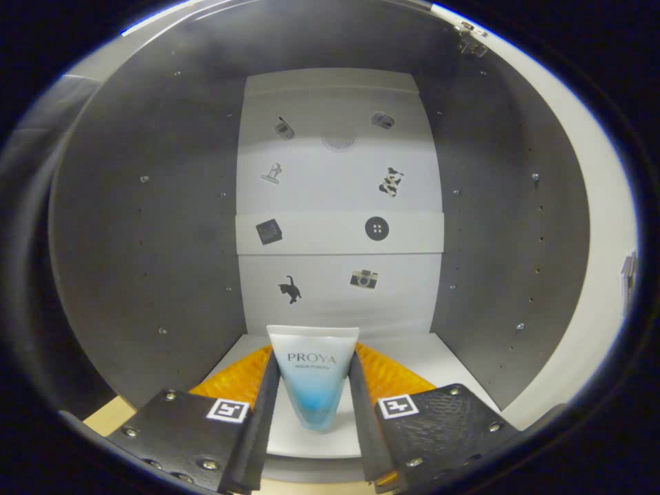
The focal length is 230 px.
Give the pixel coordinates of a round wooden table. Round wooden table not found.
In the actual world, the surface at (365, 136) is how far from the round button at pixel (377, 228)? 19 centimeters.
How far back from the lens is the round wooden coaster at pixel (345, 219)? Not visible.
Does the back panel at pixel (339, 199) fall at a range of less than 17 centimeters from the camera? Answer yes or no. No.
